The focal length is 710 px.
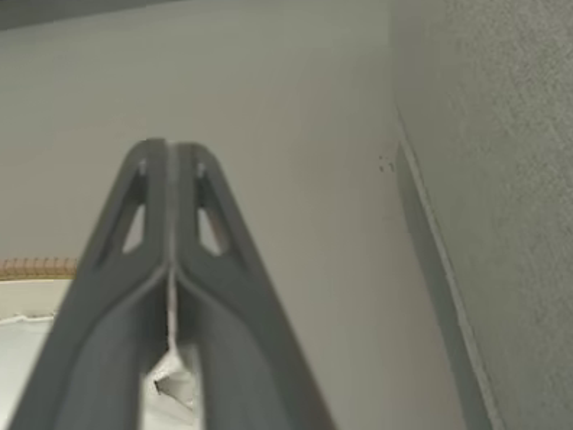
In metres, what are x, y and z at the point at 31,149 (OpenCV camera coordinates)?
(-0.247, -0.060, 0.661)

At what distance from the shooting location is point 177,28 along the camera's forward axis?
2.425 ft

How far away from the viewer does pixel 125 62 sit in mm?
715

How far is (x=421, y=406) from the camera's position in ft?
1.677

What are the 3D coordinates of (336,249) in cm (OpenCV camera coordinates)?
(3.6, 2.6, 57.9)

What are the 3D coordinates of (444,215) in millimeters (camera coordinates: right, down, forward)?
(83, -1, 410)

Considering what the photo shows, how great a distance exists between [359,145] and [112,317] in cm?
56.9

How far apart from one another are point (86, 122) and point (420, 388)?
378 millimetres

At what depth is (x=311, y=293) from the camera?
560 mm

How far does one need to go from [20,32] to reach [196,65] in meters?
0.226

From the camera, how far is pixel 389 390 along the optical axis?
51.8 cm

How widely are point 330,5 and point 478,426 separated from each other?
0.425 metres

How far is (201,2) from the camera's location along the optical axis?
75.7cm

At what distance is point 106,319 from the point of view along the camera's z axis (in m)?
0.074

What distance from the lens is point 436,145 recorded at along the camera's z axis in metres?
0.400

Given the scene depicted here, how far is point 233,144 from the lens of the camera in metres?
0.645
